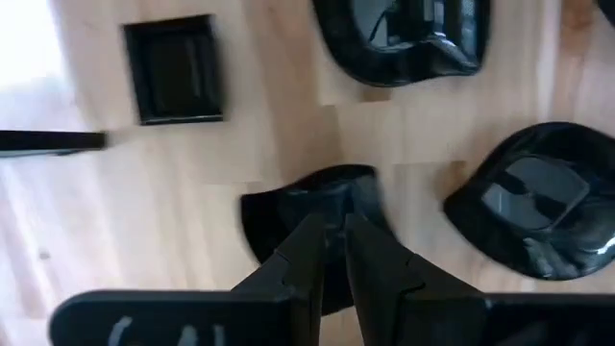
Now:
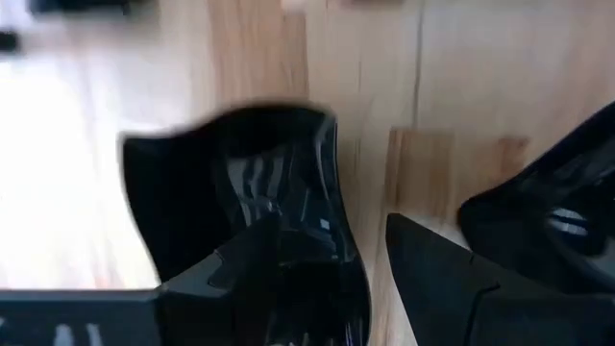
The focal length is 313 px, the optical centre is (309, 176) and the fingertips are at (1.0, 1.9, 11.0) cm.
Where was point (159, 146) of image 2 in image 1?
[259, 196]
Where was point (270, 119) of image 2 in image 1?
[333, 174]
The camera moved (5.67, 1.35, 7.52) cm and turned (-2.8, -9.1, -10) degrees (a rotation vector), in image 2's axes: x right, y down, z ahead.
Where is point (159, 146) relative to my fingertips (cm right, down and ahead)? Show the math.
In image 1: (259, 196)
Lens distortion: small
Without the rotation = (259, 196) rotated by (2.8, 9.1, 10) degrees = (308, 176)
Disparity in x = 308 − 159 = 149 px
Pixels from centre = 308 − 309 = -1 px
Depth = (focal length × move right − pixels from centre × move ahead) ÷ disparity = (313 × 5.67 − (-1) × 7.52) ÷ 149 = (1774.71 − (-7.52)) ÷ 149 = 1782.23 ÷ 149 = 12.0 cm
Right of the camera = (x − centre x) × depth ÷ focal length = (159 − 309) × 12.0 ÷ 313 = -5.8 cm
Down from the camera = (y − centre y) × depth ÷ focal length = (146 − 176) × 12.0 ÷ 313 = -1.2 cm
From the fingertips = (right, down, depth) − fingertips = (-5.8, -1.2, 12.0) − (1.0, 1.9, 11.0) = (-6.8, -3.1, 1.0) cm
Between the fingers? no
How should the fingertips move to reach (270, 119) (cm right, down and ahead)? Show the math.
In image 1: (333, 174)
Lens distortion: small
Without the rotation = (333, 174) rotated by (2.8, 9.1, 10) degrees = (385, 167)
Disparity in x = 385 − 270 = 115 px
Pixels from centre = 385 − 309 = 76 px
Depth = (focal length × move right − pixels from centre × move ahead) ÷ disparity = (313 × 5.67 − 76 × 7.52) ÷ 115 = (1774.71 − 571.52) ÷ 115 = 1203.19 ÷ 115 = 10.5 cm
Right of the camera = (x − centre x) × depth ÷ focal length = (270 − 309) × 10.5 ÷ 313 = -1.3 cm
Down from the camera = (y − centre y) × depth ÷ focal length = (119 − 176) × 10.5 ÷ 313 = -1.9 cm
From the fingertips = (right, down, depth) − fingertips = (-1.3, -1.9, 10.5) − (1.0, 1.9, 11.0) = (-2.3, -3.8, -0.5) cm
Between the fingers? no
